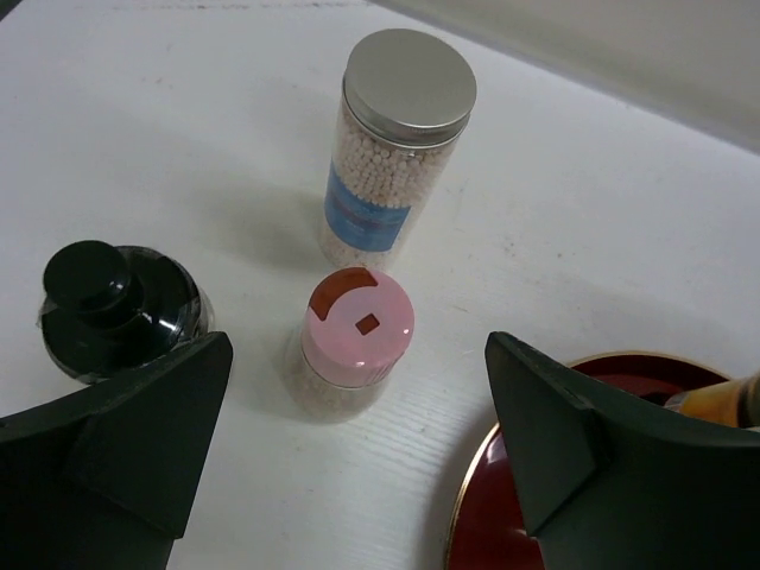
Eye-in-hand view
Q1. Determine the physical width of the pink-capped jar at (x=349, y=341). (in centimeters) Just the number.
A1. 4.1

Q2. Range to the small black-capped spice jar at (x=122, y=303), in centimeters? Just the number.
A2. 15.2

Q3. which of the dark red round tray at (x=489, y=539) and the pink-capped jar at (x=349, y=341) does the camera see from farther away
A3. dark red round tray

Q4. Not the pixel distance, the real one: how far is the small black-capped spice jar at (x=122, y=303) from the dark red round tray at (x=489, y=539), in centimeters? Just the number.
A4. 23.8

